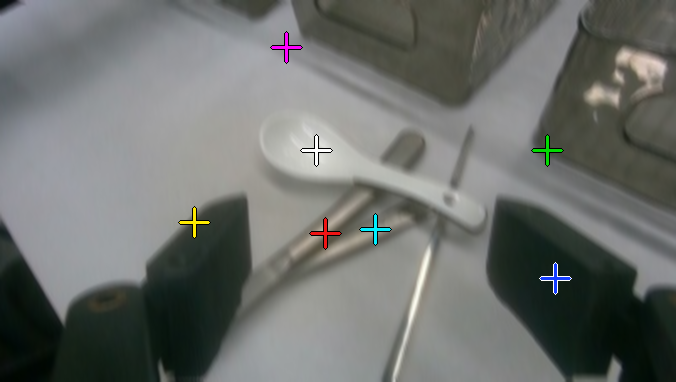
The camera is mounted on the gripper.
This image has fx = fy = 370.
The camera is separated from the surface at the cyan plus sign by 19.4 centimetres.
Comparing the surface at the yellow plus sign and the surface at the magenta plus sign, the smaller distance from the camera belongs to the surface at the yellow plus sign.
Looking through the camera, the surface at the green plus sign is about 20.1 centimetres away.
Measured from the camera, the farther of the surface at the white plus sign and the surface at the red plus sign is the surface at the white plus sign.
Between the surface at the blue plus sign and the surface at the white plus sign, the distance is 16.0 centimetres.
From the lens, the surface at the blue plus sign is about 7.4 centimetres away.
